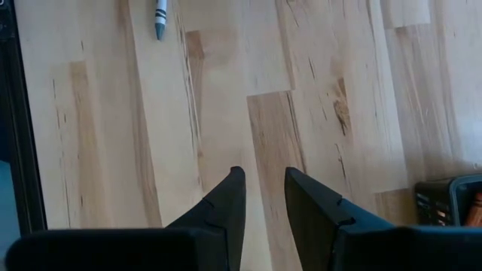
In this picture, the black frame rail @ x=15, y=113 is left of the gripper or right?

left

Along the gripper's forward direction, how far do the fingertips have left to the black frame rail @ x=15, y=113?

around 0.102 metres

